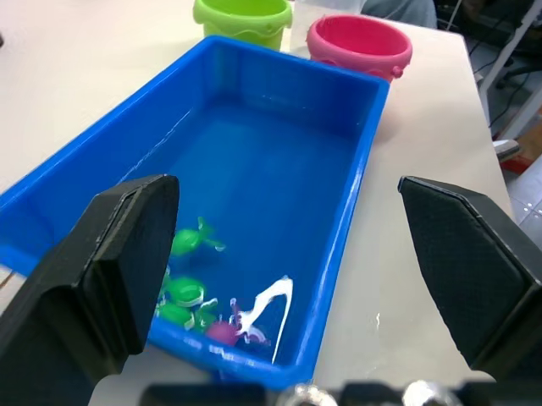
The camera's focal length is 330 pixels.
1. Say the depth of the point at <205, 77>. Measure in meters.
About 0.346 m from the camera.
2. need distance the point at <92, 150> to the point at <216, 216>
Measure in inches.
About 3.9 in apart.
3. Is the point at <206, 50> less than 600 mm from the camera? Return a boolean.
true
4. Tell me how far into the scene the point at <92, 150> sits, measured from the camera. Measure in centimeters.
22.7 cm or so.
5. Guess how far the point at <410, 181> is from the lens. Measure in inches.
Somewhere near 3.7 in.
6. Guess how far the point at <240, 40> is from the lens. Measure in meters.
Estimated at 0.365 m.
